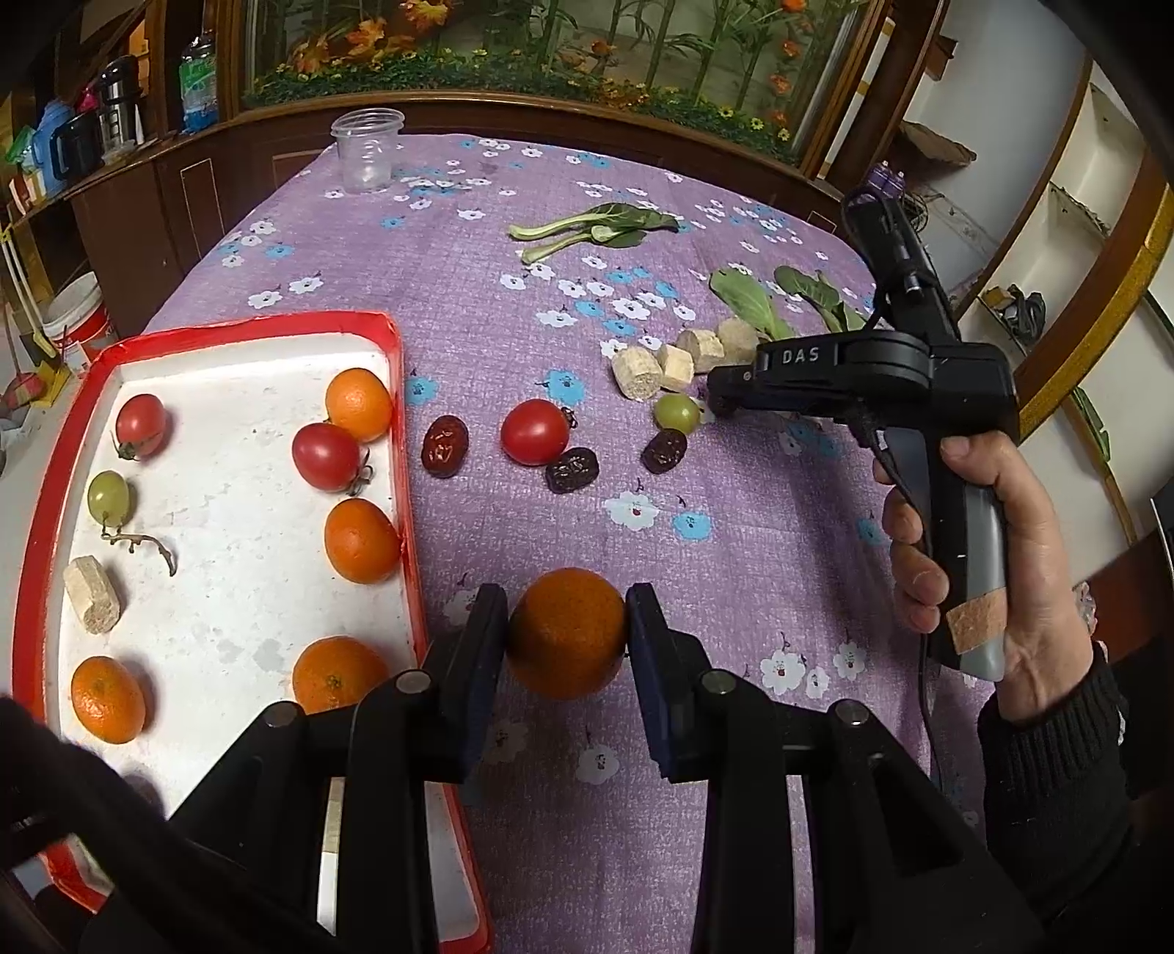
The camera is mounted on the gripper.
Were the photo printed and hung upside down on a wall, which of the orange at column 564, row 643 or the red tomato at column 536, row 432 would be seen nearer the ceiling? the orange
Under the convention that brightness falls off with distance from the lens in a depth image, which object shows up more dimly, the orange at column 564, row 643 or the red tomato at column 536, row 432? the red tomato
